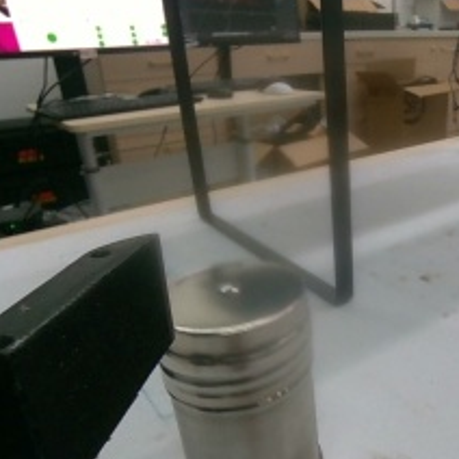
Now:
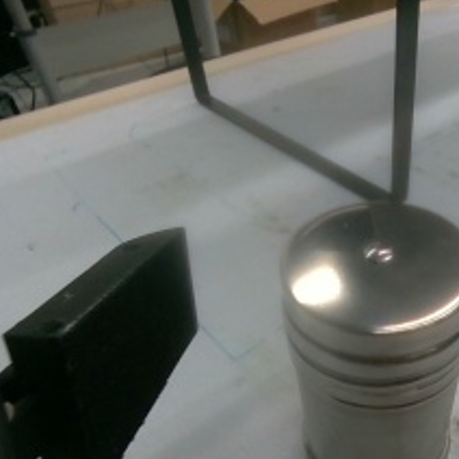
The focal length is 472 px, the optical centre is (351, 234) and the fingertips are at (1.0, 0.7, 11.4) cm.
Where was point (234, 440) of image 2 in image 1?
out of view
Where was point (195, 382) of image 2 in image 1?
[131, 436]
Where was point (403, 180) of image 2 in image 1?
[347, 276]
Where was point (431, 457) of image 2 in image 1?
out of view
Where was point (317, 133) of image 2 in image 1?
[292, 243]
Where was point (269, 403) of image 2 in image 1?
[176, 458]
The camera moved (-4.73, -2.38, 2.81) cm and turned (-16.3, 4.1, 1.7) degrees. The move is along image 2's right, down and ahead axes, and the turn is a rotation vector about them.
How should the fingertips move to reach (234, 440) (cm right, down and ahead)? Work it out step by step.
Same point in image 1: out of view, so can't triangulate
Depth ≈ 14.9 cm
Right of the camera = (x - centre x) · depth / focal length = (234 - 351) · 14.9 / 472 = -3.7 cm
Down from the camera = (y - centre y) · depth / focal length = (440 - 234) · 14.9 / 472 = 6.5 cm
From the fingertips = (right, down, depth) - fingertips = (-3.7, 6.5, 14.9) - (1.0, 0.7, 11.4) = (-4.7, 5.8, 3.5) cm
If I closed now, would that point be between the fingertips? no
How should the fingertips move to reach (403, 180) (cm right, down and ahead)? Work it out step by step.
Same point in image 1: (347, 276)
Lens distortion: small
Corrected for the turn = (347, 276) rotated by (16.3, -4.1, -1.7) degrees = (312, 141)
Disparity in x = 312 - 403 = -91 px
Pixels from centre = 312 - 351 = -39 px
Depth = (focal length · move right - pixels from centre · move ahead) / disparity = (472 · (-4.73) - (-39) · 2.81) / (-91) = (-2232.56 - (-109.59)) / (-91) = -2122.97 / (-91) = 23.3 cm
Right of the camera = (x - centre x) · depth / focal length = (403 - 351) · 23.3 / 472 = 2.6 cm
Down from the camera = (y - centre y) · depth / focal length = (180 - 234) · 23.3 / 472 = -2.7 cm
From the fingertips = (right, down, depth) - fingertips = (2.6, -2.7, 23.3) - (1.0, 0.7, 11.4) = (1.6, -3.4, 11.9) cm
If I closed now, would that point be between the fingertips? no
